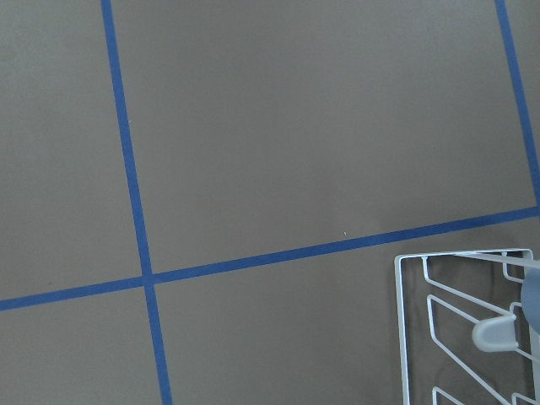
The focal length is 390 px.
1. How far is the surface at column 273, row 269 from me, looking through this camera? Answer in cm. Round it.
39 centimeters
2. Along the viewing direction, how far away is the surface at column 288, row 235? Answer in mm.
396 millimeters
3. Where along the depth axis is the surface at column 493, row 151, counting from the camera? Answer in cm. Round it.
40 centimeters
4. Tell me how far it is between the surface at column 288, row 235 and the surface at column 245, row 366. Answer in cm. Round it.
14 centimeters
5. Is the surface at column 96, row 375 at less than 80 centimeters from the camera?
Yes
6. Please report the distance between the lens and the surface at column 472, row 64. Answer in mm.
402 millimeters
